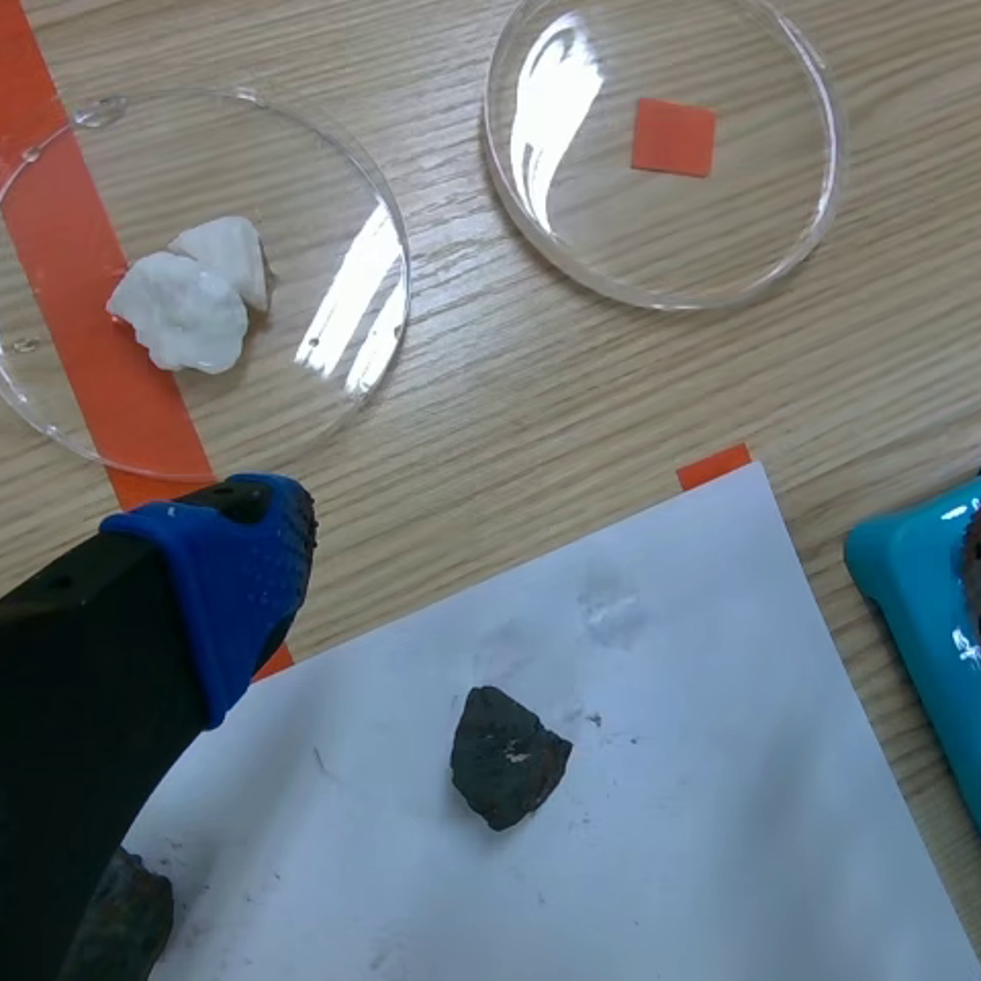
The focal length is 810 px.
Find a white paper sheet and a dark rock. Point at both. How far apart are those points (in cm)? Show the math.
White paper sheet: at (706, 861), depth ≈ 18.5 cm
Dark rock: at (505, 755), depth ≈ 16.4 cm
Difference in the image plane ≈ 5.5 cm
Depth difference = 18.5 − 16.4 = 2.1 cm
Total distance = √(difference in the image plane² + depth difference²) = √(5.5² + 2.1²) = 5.9 cm
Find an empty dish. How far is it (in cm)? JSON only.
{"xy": [787, 205], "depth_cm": 21.5}
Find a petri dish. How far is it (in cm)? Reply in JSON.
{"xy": [11, 307], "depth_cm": 17.6}
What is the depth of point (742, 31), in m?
0.221
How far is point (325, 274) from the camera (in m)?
0.190
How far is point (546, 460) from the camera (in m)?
0.193
